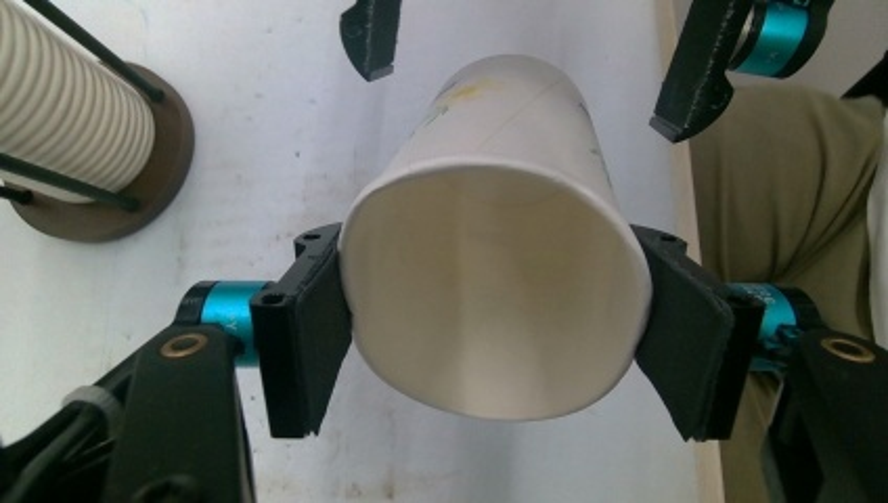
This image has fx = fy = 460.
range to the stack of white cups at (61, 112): 20 cm
